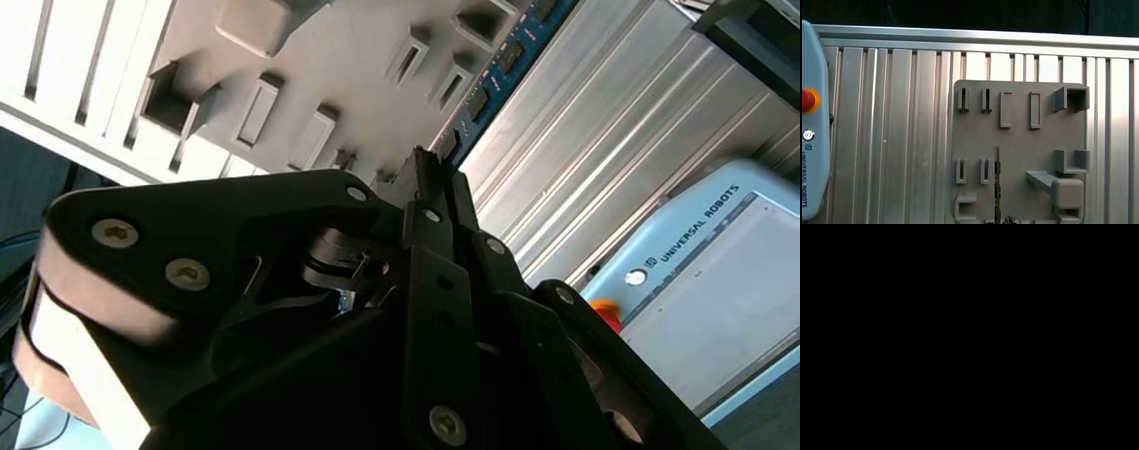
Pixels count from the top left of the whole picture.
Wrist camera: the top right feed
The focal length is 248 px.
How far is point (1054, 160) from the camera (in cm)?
38.4
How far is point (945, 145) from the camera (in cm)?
38.7
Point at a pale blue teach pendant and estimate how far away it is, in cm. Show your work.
Location: (802, 133)
Opposite edges: (806, 22), (806, 219)
Span in pixels = 219 - 22 = 197 px
Physical span ≈ 28.5 cm
Depth = focal length * physical span / span in pixels = 248 * 28.5 / 197 = 35.9 cm
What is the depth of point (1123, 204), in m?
0.390
